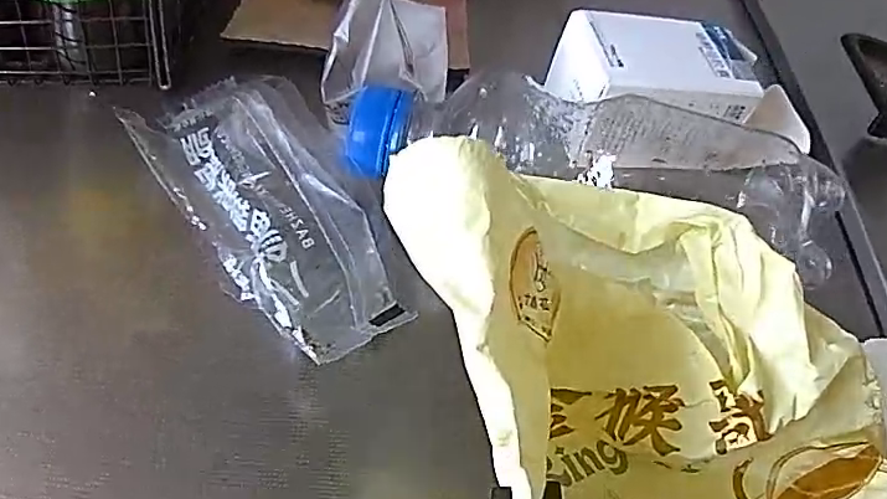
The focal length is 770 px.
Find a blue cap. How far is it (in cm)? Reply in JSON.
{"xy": [378, 118], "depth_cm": 22.4}
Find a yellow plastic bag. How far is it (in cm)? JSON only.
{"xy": [648, 359], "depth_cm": 13.8}
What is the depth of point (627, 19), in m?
0.282
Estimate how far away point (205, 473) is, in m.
0.194
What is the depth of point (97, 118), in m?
0.250
